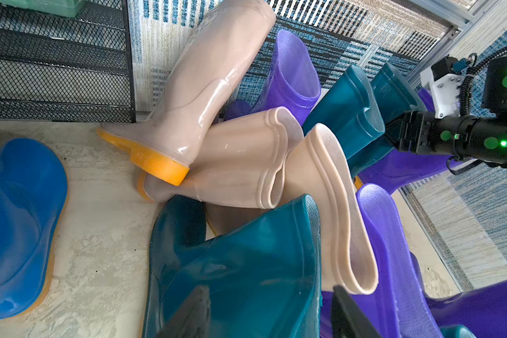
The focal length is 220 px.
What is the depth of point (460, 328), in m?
0.19
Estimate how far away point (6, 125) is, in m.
0.39
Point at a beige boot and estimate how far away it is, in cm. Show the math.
Position in the image: (163, 142)
Edges: (133, 163), (265, 2)
Size in the image = sqrt((265 - 133)^2 + (163 - 2)^2) = 208 px
True size: about 27.4 cm
Distance from the camera = focal length * true size / size in the image = 220 * 27.4 / 208 = 29.0 cm
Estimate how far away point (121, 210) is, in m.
0.38
